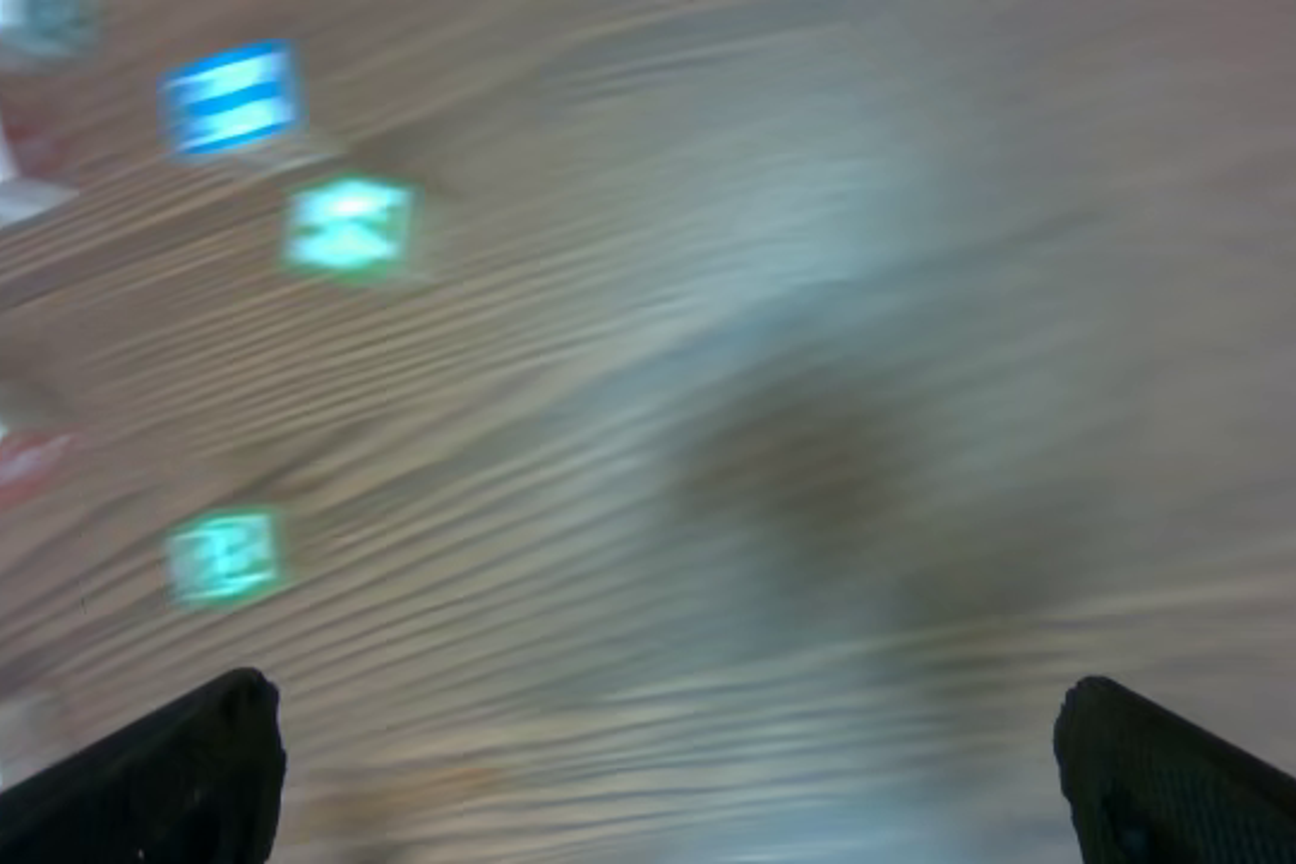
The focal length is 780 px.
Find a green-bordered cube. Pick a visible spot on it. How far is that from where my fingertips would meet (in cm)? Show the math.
Where the fingertips would meet: pixel (685, 714), depth ≈ 9.5 cm
Green-bordered cube: pixel (226, 543), depth ≈ 26.3 cm
Forward = object depth - fingertip depth = 26.3 - 9.5 = 16.8 cm
Right of the fingertips ≈ -15.6 cm
Down from the fingertips ≈ 0.4 cm
Straight-line distance = sqrt(forward^2 + right^2 + down^2) = sqrt(16.8^2 + (-15.6)^2 + 0.4^2) = 22.9 cm
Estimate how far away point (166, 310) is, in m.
0.293
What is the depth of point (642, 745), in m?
0.278
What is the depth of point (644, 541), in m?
0.272
